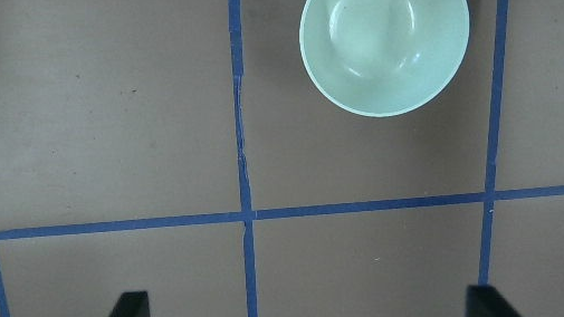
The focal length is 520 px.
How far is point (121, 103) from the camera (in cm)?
46.4
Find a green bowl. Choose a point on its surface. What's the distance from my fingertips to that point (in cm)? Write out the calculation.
Where the fingertips would meet: pixel (304, 299), depth: about 16.0 cm
Green bowl: pixel (385, 29), depth: about 45.6 cm
Forward = object depth - fingertip depth = 45.6 - 16.0 = 29.6 cm
Right of the fingertips: about 9.3 cm
Down from the fingertips: about -13.1 cm
Distance = sqrt(forward^2 + right^2 + down^2) = sqrt(29.6^2 + 9.3^2 + (-13.1)^2) = 33.7 cm
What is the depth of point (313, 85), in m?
0.471
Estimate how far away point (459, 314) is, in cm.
54.6
